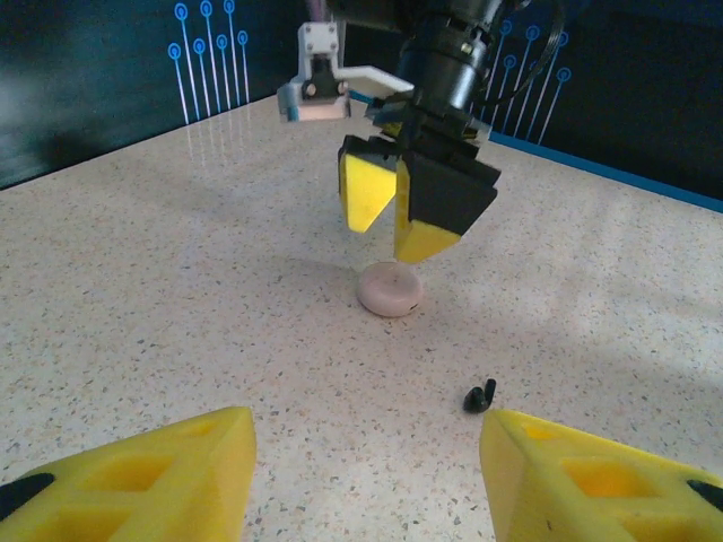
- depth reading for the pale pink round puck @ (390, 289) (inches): 12.6
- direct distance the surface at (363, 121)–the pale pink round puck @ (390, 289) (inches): 14.7
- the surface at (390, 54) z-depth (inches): 26.8
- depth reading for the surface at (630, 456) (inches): 2.6
